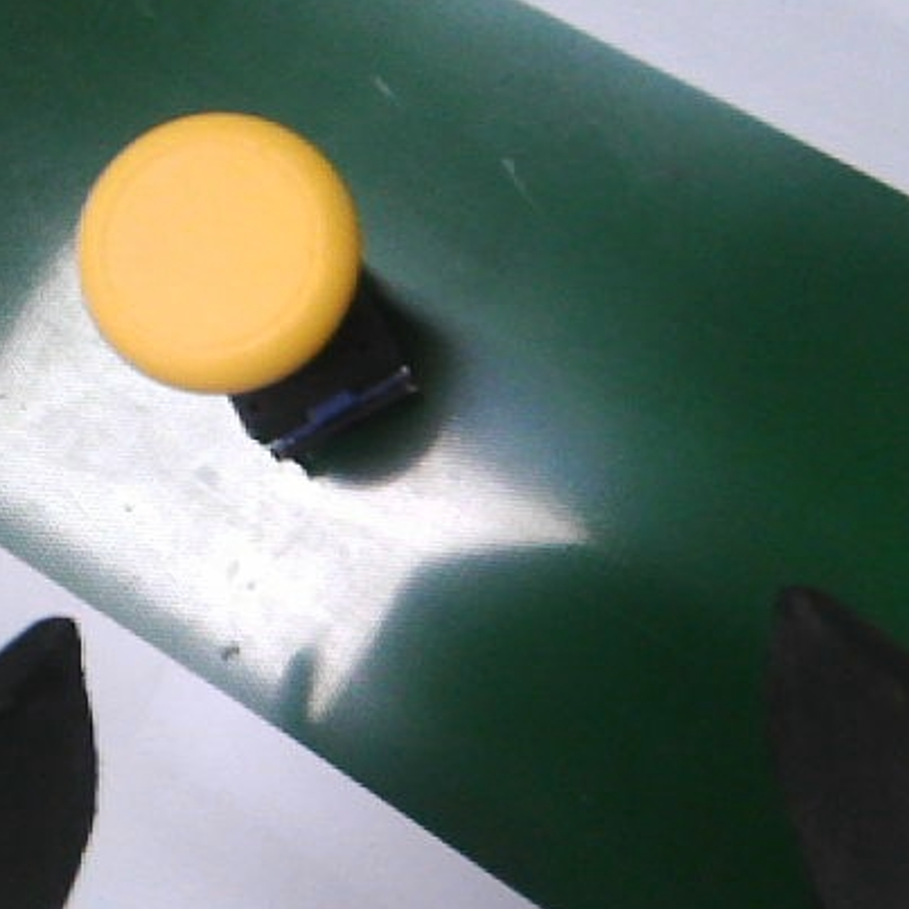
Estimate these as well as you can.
depth of the yellow-capped button near [222, 249]
Use m. Number only.
0.150

Is the target, the yellow-capped button near [222, 249], left or right of where the fingers are?
left

I'd like to know the vertical offset, gripper frame, from my fingers' line to the yellow-capped button near [222, 249]. Use m. Number only. Count up as positive.
0.036

